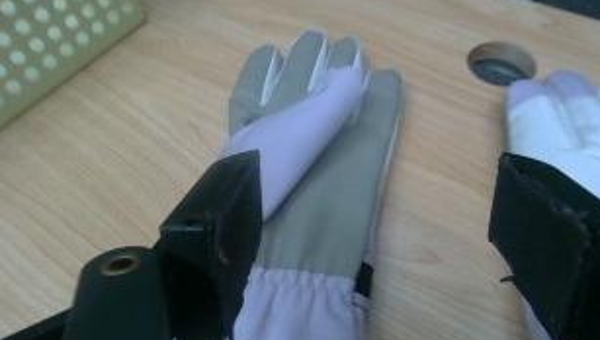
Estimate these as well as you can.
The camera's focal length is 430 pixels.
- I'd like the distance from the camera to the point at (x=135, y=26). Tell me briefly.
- Roughly 36.7 centimetres.
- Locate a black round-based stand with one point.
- This image doesn't seem to have a black round-based stand in it.
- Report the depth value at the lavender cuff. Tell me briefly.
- The lavender cuff sits about 18.5 centimetres away.
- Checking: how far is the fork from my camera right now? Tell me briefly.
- I don't see any fork in this image.
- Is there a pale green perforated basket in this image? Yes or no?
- Yes
